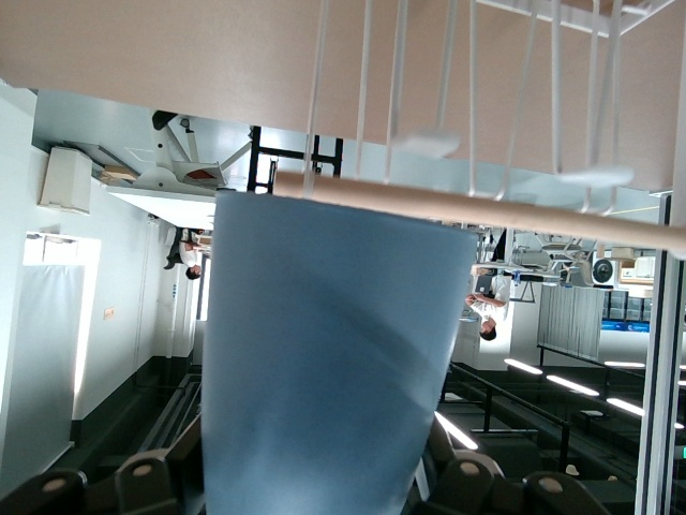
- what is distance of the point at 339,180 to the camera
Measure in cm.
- 18.8 cm
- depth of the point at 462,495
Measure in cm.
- 9.6 cm
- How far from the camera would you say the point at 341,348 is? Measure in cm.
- 9.7 cm
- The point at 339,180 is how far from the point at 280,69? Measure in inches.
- 11.7 in
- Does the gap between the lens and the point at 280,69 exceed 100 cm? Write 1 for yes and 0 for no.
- 0
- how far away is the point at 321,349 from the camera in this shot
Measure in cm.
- 9.7 cm
